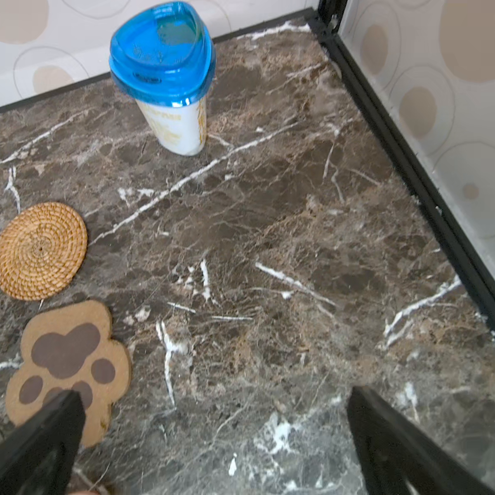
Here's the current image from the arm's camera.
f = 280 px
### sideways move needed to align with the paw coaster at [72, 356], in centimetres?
That's 13.8 centimetres left.

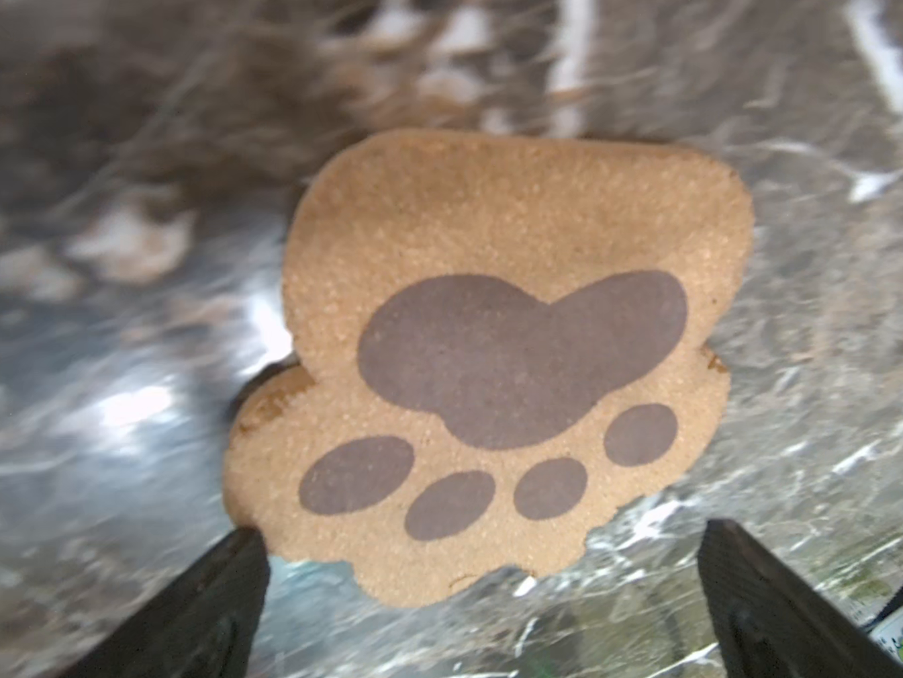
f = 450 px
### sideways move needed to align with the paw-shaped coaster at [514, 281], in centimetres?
That's 0.5 centimetres right.

